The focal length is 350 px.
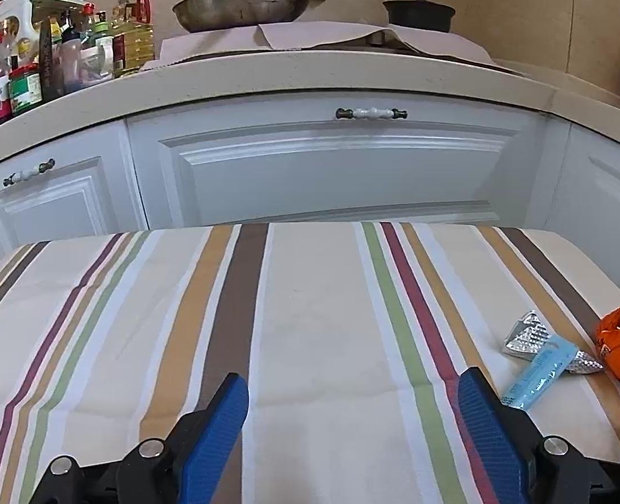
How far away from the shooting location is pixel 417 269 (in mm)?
287

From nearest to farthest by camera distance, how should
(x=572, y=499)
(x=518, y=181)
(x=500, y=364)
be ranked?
(x=572, y=499)
(x=500, y=364)
(x=518, y=181)

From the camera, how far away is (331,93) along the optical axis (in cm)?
50.2

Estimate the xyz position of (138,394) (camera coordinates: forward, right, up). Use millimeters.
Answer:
(184, -110, -84)

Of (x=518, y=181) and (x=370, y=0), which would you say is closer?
(x=518, y=181)

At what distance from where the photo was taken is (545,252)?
310 millimetres

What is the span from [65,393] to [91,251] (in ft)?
0.670

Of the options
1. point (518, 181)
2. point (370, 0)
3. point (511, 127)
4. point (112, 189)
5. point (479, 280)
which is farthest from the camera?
point (370, 0)

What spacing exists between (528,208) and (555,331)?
607 millimetres

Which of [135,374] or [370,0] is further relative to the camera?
[370,0]

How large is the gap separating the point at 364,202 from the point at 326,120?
17.1 cm

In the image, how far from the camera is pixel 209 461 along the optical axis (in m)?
0.079

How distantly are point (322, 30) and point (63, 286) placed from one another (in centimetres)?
55.1

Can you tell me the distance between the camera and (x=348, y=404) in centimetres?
17.7

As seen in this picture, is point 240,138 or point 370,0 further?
point 370,0

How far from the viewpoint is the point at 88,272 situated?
30.3 centimetres

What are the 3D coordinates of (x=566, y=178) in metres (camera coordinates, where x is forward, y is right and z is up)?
(0.564, 0.522, 0.169)

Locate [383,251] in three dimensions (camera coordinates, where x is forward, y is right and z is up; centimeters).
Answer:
(31.3, 6.7, 0.1)

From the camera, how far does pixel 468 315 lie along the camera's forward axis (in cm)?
23.4

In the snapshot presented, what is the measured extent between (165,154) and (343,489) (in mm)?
522

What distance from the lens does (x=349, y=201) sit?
615 mm

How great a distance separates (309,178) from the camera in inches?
22.70

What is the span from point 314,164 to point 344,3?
0.693 meters
